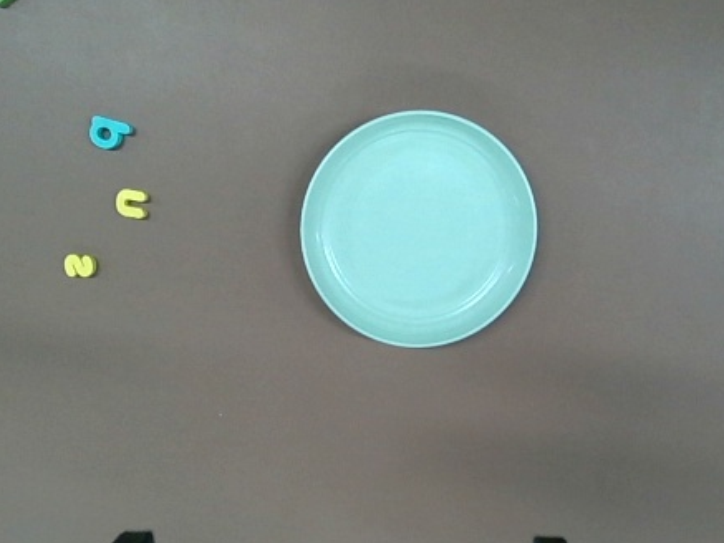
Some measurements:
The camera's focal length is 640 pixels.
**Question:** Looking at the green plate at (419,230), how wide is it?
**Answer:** Around 20.0 centimetres.

